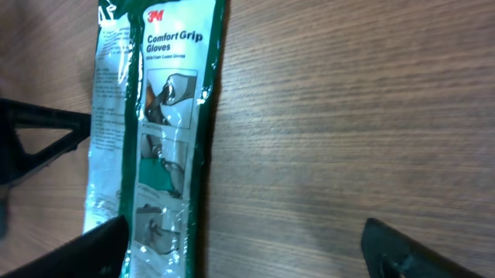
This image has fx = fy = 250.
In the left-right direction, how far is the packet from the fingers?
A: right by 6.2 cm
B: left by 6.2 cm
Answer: B
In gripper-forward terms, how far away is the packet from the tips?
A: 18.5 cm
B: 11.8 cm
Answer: B
